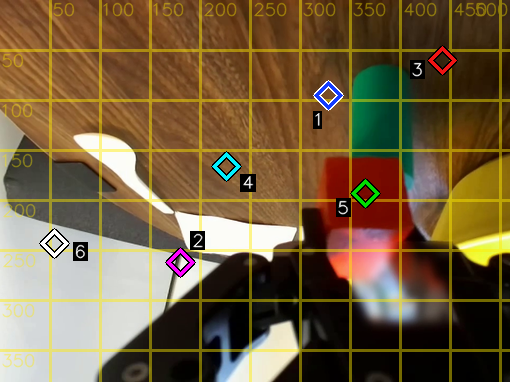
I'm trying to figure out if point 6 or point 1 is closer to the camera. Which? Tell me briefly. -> Checking point 6 against point 1, the one with less depth is point 1.
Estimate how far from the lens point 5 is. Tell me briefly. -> The camera is separated from point 5 by 13.6 cm.
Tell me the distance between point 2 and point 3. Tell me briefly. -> Measured point to point, point 2 and point 3 are 168.8 cm apart.
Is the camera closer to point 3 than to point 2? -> Yes
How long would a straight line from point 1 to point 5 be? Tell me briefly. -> The segment joining point 1 and point 5 has a length of 9.4 cm.
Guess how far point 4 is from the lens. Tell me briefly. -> The distance between the lens and point 4 is 30.3 cm.
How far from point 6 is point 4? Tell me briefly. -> Taking depth into account, point 4 and point 6 are 151.5 cm apart.
